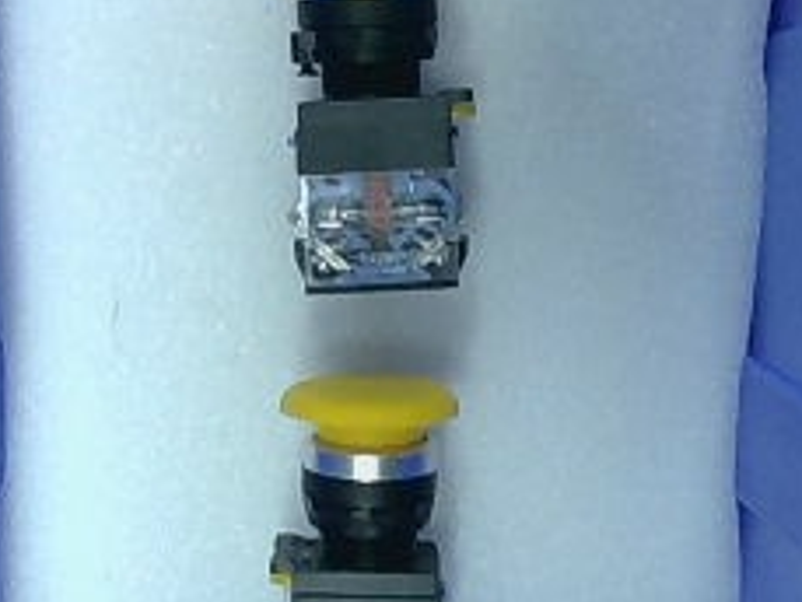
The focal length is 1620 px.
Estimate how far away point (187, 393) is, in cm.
36.8
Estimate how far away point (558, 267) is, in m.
0.364
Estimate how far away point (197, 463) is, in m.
0.371
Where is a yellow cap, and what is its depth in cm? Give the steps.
Location: (365, 414)
Edges: (288, 413), (453, 413)
Apparent span = 453 − 288 = 165 px
Physical span ≈ 3.5 cm
Distance = focal length × physical span / apparent span = 1620 × 3.5 / 165 = 34.4 cm
